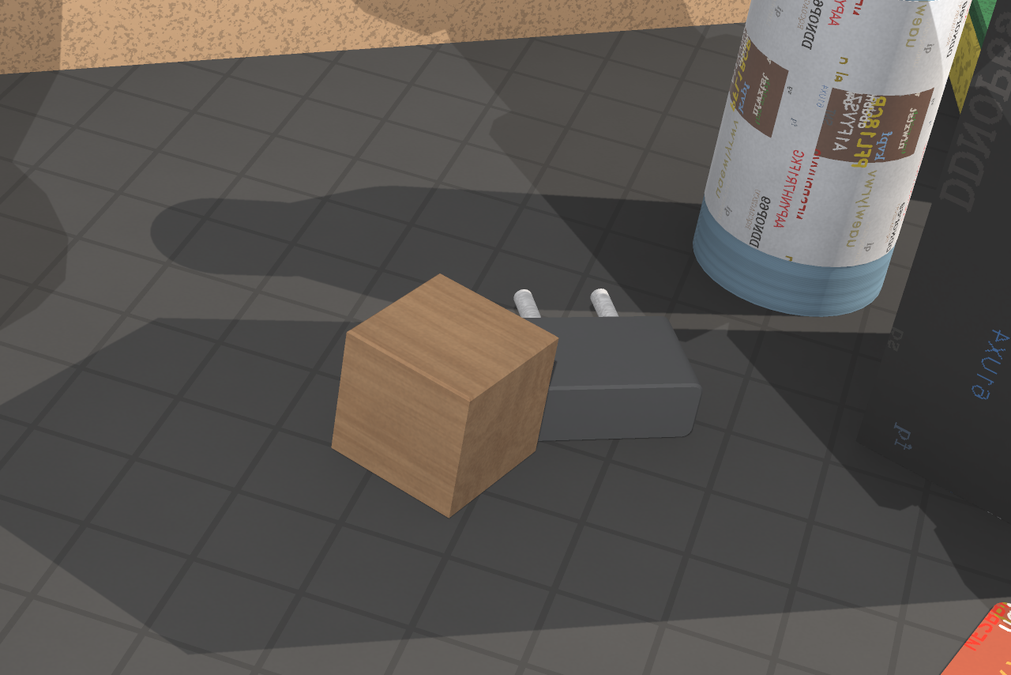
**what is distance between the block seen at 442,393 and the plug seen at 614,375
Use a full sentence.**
Measured point to point, the block seen at 442,393 and the plug seen at 614,375 are 53 mm apart.

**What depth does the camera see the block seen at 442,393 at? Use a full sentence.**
By my estimate, the block seen at 442,393 is 415 mm from the camera.

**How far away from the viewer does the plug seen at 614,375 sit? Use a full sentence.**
Seen from the camera, the plug seen at 614,375 lies at a depth of 453 mm.

